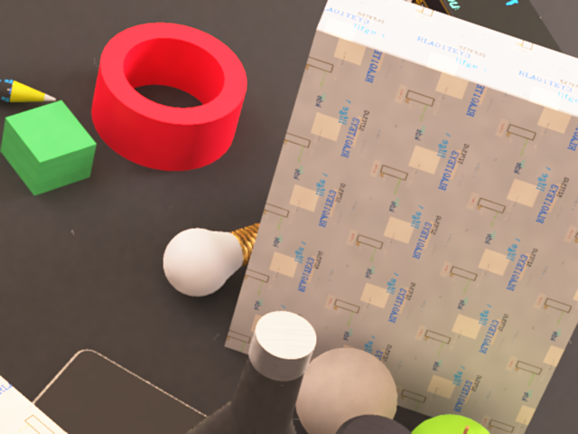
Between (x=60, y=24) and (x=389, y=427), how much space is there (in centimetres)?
52.7

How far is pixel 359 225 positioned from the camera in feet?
4.033

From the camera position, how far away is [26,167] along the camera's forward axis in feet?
4.570

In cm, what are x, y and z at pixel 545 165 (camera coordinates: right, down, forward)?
(15.1, -3.1, 115.9)

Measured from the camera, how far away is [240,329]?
132.1 centimetres

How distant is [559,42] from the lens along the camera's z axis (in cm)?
164.4

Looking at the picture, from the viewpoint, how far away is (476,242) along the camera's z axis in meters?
1.215

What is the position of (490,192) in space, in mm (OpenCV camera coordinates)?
(122, -15, 1184)

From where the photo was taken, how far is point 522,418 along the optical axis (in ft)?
4.298

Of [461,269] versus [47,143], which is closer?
[461,269]

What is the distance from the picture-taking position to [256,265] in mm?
1276

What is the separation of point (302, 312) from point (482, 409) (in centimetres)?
13.9

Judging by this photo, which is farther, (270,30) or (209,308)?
(270,30)

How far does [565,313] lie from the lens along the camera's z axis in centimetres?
123.6

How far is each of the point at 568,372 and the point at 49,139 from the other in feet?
1.321

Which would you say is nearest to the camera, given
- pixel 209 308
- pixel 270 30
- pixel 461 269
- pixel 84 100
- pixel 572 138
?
pixel 572 138

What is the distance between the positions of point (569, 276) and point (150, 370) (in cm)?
29.0
